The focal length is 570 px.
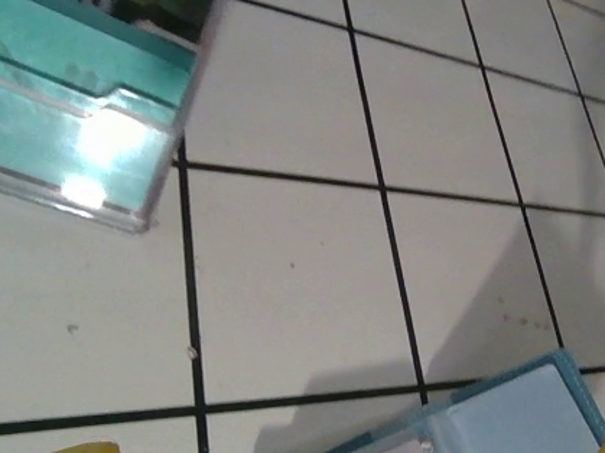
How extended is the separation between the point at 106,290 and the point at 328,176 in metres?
0.116

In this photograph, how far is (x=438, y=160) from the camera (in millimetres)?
313

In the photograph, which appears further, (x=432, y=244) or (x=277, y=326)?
(x=432, y=244)

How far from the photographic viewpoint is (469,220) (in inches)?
12.01

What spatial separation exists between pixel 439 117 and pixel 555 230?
98mm

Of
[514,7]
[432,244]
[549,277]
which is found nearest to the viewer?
[432,244]

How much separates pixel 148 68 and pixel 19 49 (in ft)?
0.124

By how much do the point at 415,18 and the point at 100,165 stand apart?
235mm

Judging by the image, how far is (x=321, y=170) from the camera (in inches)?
10.80

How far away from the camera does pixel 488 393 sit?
24.2cm

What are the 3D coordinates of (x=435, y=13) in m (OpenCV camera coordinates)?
(0.086, -0.137, 0.370)

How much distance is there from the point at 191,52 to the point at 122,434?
13.1 centimetres

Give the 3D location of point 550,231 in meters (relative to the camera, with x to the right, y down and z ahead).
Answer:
(0.149, 0.003, 0.332)

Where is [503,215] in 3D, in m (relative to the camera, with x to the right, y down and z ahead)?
(0.115, -0.006, 0.318)

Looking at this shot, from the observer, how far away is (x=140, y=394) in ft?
0.647

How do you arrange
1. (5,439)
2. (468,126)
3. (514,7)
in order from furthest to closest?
(514,7), (468,126), (5,439)

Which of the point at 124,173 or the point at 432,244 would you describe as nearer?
the point at 124,173

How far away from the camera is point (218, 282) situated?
22.7 cm

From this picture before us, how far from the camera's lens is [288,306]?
0.236 meters

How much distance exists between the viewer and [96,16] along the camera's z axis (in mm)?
191

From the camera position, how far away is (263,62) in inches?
11.29

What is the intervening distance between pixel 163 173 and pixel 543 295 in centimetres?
21.4

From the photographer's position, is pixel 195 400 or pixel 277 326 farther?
pixel 277 326
